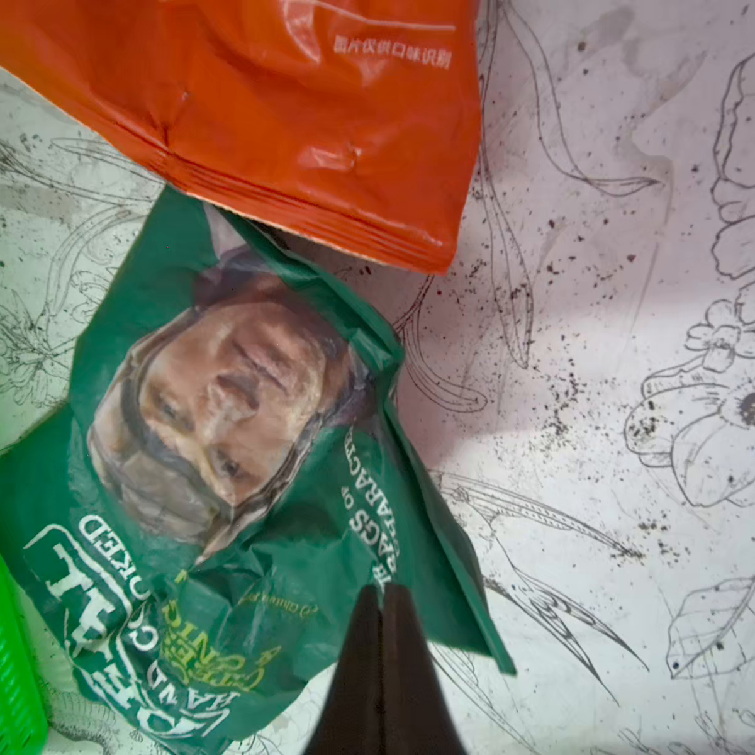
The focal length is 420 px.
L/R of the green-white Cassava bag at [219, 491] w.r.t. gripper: Left
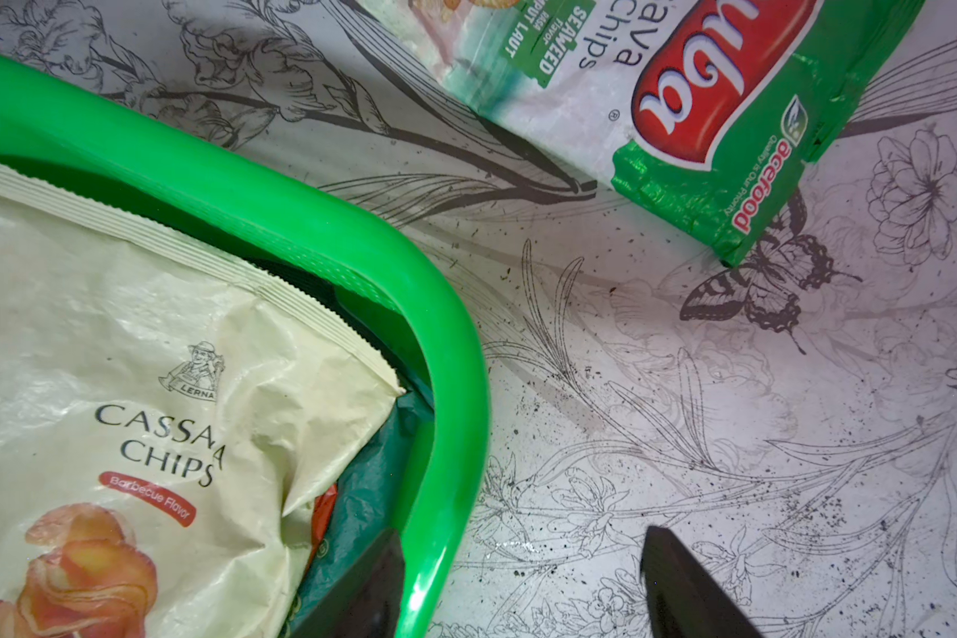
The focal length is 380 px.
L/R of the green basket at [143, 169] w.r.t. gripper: Left
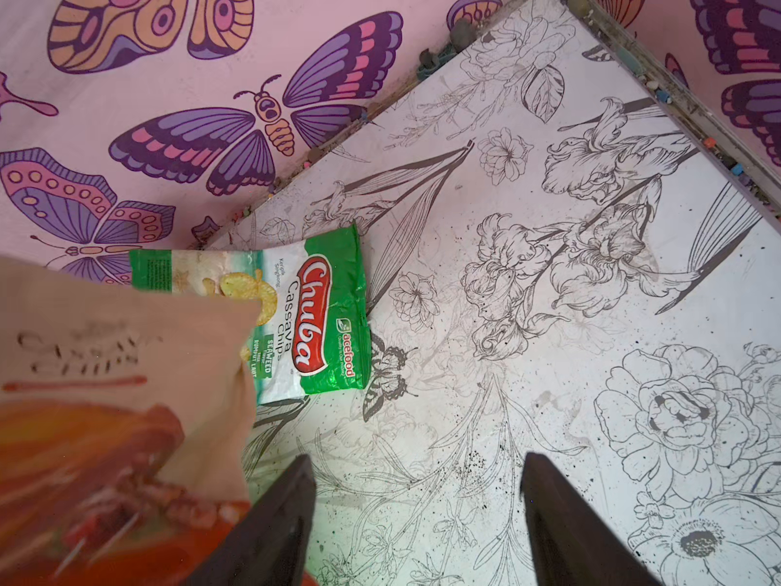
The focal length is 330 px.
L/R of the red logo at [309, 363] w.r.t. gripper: Left
